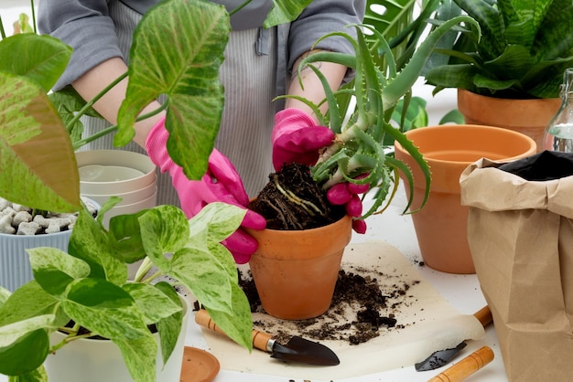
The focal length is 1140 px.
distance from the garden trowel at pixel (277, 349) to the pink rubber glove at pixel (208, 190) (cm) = 23
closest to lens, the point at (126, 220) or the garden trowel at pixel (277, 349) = point at (126, 220)
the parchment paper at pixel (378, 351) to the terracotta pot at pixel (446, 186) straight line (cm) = 28
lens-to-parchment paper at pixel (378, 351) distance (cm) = 144
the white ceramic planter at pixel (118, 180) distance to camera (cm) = 165
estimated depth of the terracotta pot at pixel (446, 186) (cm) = 160
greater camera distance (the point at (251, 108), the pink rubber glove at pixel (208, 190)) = point at (251, 108)
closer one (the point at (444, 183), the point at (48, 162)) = point at (48, 162)
